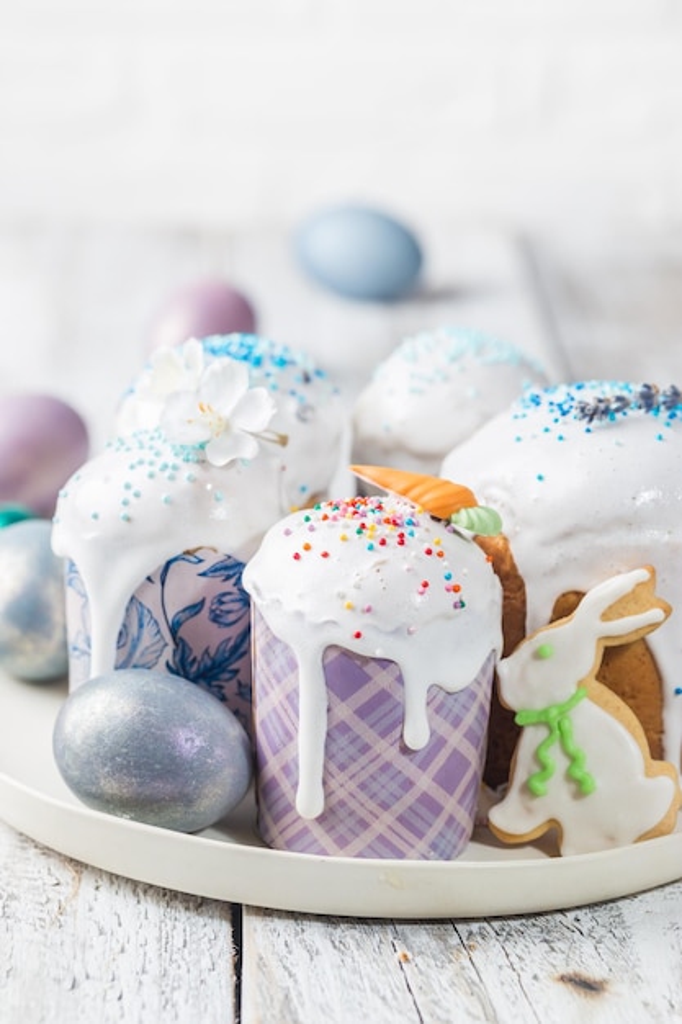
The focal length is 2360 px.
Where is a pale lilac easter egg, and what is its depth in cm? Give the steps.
Pixel: (201, 314)
Edges: (152, 326), (249, 301)
Span in the image = √((249 - 152)² + (326 - 301)²) = 100 px
Physical span ≈ 4.5 cm
Depth = focal length × physical span / span in the image = 2360 × 4.5 / 100 = 106.2 cm
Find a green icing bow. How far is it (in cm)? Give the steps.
Pixel: (561, 736)
Edges: (553, 704), (584, 795)
Span in the image = √((584 - 553)² + (795 - 704)²) = 96 px
Physical span ≈ 2.8 cm
Depth = focal length × physical span / span in the image = 2360 × 2.8 / 96 = 68.8 cm
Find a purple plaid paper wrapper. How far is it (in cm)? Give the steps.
Pixel: (368, 759)
Edges: (254, 707), (473, 808)
Span in the image = √((473 - 254)² + (808 - 707)²) = 241 px
Physical span ≈ 6.8 cm
Depth = focal length × physical span / span in the image = 2360 × 6.8 / 241 = 66.6 cm
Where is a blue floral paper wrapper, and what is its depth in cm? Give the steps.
Pixel: (179, 627)
Edges: (67, 612), (249, 637)
Span in the image = √((249 - 67)² + (637 - 612)²) = 184 px
Physical span ≈ 5.6 cm
Depth = focal length × physical span / span in the image = 2360 × 5.6 / 184 = 71.8 cm
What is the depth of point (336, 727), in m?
0.657
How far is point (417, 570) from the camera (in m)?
0.654
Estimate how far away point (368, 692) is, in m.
0.653
